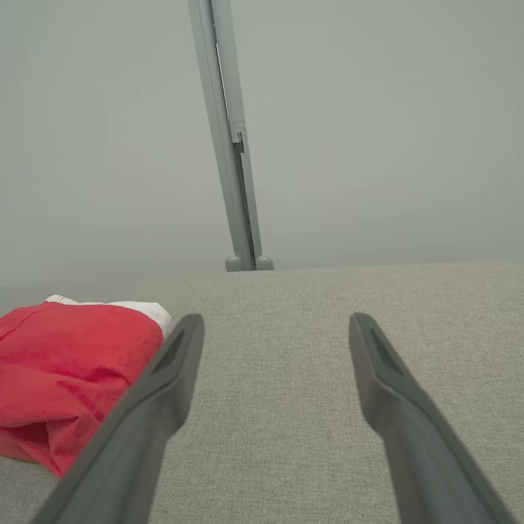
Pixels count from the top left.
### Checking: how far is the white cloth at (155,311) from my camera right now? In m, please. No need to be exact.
0.34 metres

